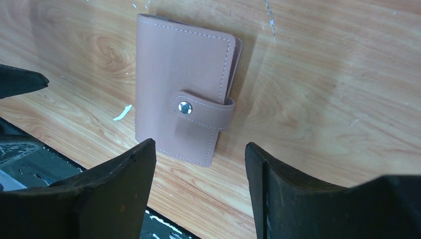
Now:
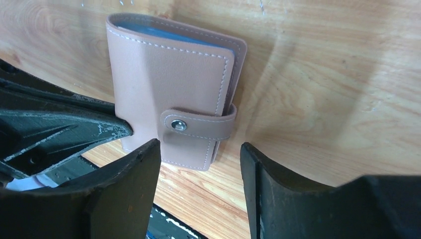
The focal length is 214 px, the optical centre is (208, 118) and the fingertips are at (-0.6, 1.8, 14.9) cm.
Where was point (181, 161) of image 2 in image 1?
[183, 154]
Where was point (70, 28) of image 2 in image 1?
[67, 19]
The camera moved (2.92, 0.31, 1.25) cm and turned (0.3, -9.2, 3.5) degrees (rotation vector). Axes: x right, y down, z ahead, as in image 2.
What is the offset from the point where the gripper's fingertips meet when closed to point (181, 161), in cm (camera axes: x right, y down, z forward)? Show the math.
Same point in image 1: (183, 154)
Lens distortion: small
Corrected for the turn = (183, 154) rotated by (-0.3, 9.2, -3.5) degrees = (220, 155)
Shift in x = 220 - 181 = 39 px
Pixels from centre = 220 - 208 = 12 px
Depth = (focal length * move right - pixels from centre * move ahead) / shift = (214 * 2.92 - 12 * 1.25) / 39 = (624.88 - 15) / 39 = 609.88 / 39 = 15.6 cm
Right of the camera = (x - centre x) * depth / focal length = (181 - 208) * 15.6 / 214 = -2.0 cm
Down from the camera = (y - centre y) * depth / focal length = (161 - 118) * 15.6 / 214 = 3.1 cm
Offset = (right, down, depth) - fingertips = (-2.0, 3.1, 15.6) - (-0.6, 1.8, 14.9) = (-1.4, 1.3, 0.7) cm
Between the fingers? maybe
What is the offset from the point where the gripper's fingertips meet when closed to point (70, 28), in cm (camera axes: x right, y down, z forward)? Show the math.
Same point in image 1: (67, 19)
Lens distortion: small
Corrected for the turn = (67, 19) rotated by (-0.3, 9.2, -3.5) degrees = (107, 36)
Shift in x = 107 - 70 = 37 px
Pixels from centre = 107 - 208 = -101 px
Depth = (focal length * move right - pixels from centre * move ahead) / shift = (214 * 2.92 - (-101) * 1.25) / 37 = (624.88 - (-126.25)) / 37 = 751.13 / 37 = 20.3 cm
Right of the camera: about -13.3 cm
Down from the camera: about -8.7 cm
Offset = (right, down, depth) - fingertips = (-13.3, -8.7, 20.3) - (-0.6, 1.8, 14.9) = (-12.7, -10.5, 5.4) cm
Between the fingers? no
